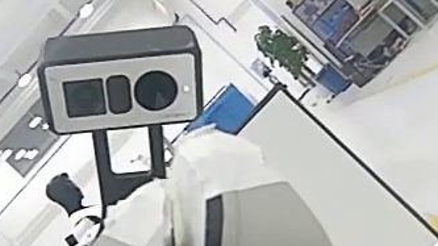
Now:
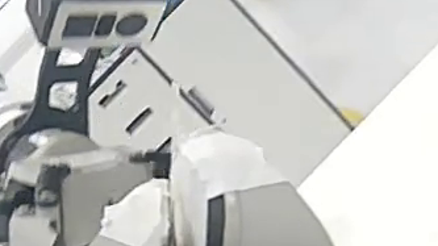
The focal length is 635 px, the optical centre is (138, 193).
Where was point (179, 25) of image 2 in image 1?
[254, 137]
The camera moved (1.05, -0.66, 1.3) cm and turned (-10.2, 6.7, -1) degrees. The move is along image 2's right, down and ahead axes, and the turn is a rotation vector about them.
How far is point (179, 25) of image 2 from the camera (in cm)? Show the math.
Match in image 1: (254, 137)
Lens distortion: small
Corrected for the turn = (254, 137) rotated by (10.2, -6.7, 1) degrees = (183, 23)
Shift in x = 183 - 179 = 4 px, too small to triangulate
Depth by eye: about 182.3 cm
